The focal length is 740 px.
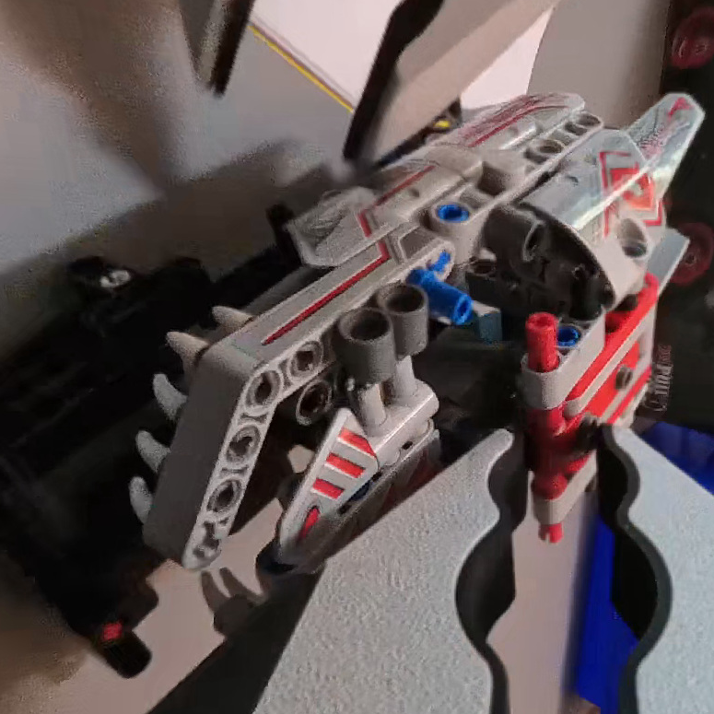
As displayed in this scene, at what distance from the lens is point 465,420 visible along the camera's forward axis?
135 mm

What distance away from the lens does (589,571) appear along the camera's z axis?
0.449 meters

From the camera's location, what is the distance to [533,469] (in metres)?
0.138

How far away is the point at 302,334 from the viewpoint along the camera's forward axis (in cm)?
11.1

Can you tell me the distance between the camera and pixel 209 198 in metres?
0.184

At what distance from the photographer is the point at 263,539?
20.6 cm

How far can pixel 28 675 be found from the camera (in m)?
0.169
